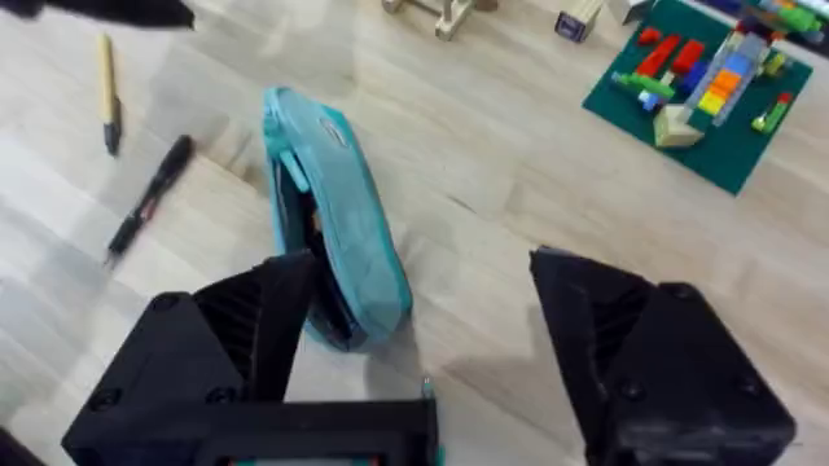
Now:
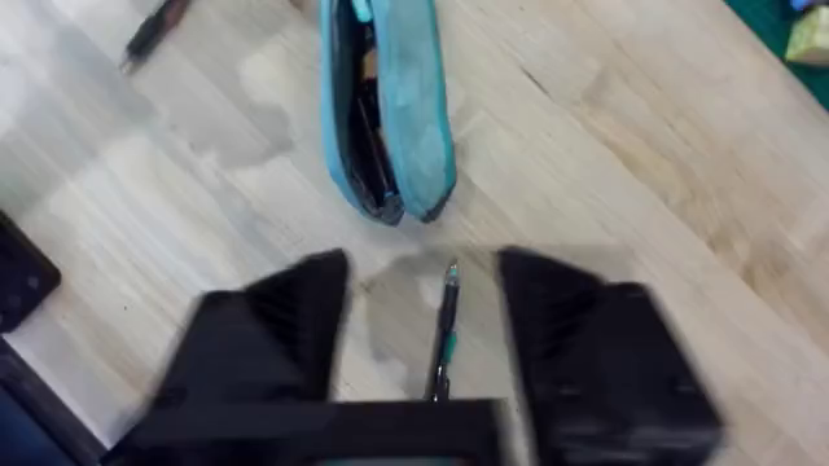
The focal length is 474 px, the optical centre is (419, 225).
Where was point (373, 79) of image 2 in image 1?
[320, 232]
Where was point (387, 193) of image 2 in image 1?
[351, 325]
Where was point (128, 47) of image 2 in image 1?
[110, 247]
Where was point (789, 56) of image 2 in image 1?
[658, 144]
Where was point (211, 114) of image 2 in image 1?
[188, 289]
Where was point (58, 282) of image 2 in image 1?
out of view
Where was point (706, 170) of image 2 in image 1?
[623, 246]
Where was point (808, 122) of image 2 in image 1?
[692, 189]
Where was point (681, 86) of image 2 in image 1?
[582, 182]
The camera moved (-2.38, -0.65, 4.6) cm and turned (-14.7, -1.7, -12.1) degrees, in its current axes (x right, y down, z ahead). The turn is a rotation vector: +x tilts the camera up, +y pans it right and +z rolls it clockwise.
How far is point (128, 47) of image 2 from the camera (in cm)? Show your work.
Same point in image 1: (110, 247)
Lens distortion: small
With the camera's turn undone = (110, 247) rotated by (14.7, 1.7, 12.1) degrees = (133, 59)
Shift in y = 59 - 47 = 12 px
Pixels from centre = 59 - 225 = -166 px
Depth = (focal length · move down - pixels from centre · move ahead) / shift = (474 · (-0.65) - (-166) · 4.6) / 12 = (-308.1 - (-763.6)) / 12 = 455.5 / 12 = 38.0 cm
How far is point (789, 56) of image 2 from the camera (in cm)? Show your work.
Same point in image 1: (658, 144)
Lens distortion: small
With the camera's turn undone = (658, 144) rotated by (14.7, 1.7, 12.1) degrees = (719, 69)
Shift in x = 719 - 789 = -70 px
Pixels from centre = 719 - 419 = 300 px
Depth = (focal length · move right - pixels from centre · move ahead) / shift = (474 · (-2.38) - 300 · 4.6) / (-70) = (-1128.12 - 1380) / (-70) = -2508.12 / (-70) = 35.8 cm
